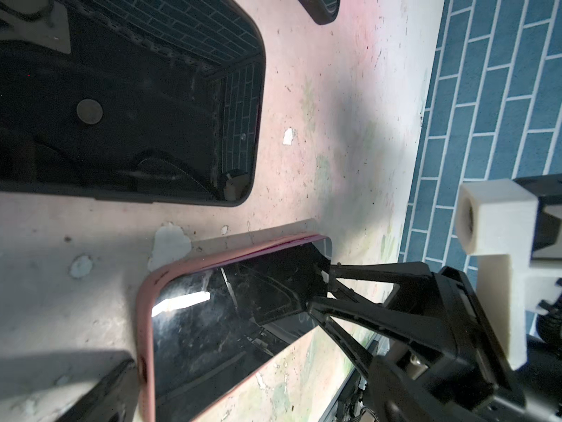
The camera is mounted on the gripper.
Tell me the distance from the camera to the spot at pixel (467,200). Tell me briefly.
Answer: 0.135 m from the camera.
How far into the scene is the spot at pixel (272,261), counting from the camera? Answer in a sentence.
Answer: The camera is 0.144 m from the spot at pixel (272,261).
Give me the depth of the spot at pixel (48,369). Answer in a sentence.
Answer: The depth is 0.063 m.
